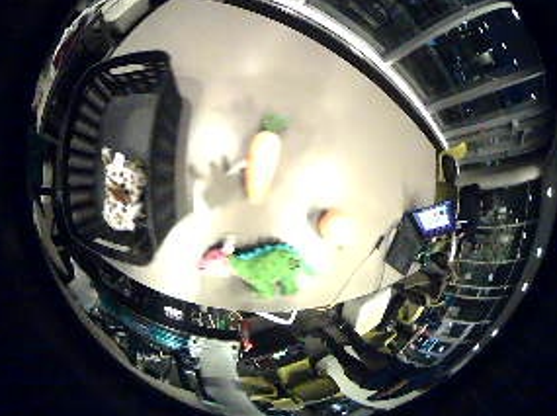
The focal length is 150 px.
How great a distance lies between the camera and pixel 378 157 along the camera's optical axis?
463 millimetres

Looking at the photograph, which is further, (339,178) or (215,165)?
(339,178)

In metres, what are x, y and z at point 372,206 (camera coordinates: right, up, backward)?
(0.340, -0.012, -0.486)

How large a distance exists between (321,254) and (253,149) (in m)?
0.356

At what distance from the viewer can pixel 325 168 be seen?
0.397m

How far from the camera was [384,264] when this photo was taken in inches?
22.17

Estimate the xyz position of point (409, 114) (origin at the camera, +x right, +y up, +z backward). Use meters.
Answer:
(2.261, 1.408, -1.534)

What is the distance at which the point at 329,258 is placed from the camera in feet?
1.495

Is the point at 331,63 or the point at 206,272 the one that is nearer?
the point at 206,272

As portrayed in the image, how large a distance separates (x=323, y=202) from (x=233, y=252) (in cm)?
27.1

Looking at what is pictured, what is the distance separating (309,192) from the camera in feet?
1.292

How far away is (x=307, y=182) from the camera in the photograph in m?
0.387

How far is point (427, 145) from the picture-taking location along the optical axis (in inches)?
24.56

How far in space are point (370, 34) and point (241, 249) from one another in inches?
97.32

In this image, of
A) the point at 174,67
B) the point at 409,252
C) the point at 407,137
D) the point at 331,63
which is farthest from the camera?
the point at 409,252

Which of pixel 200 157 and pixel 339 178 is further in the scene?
pixel 339 178

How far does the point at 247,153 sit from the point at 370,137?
45.1 cm

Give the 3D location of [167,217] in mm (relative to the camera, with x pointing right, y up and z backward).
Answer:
(-211, -33, -251)

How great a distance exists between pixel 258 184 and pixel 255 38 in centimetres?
45.4

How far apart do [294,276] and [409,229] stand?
65.4 centimetres

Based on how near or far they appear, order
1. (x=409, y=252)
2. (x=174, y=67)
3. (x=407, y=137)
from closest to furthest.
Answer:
(x=174, y=67) < (x=407, y=137) < (x=409, y=252)

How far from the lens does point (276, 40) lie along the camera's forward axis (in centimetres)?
26.0

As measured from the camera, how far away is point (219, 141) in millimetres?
302
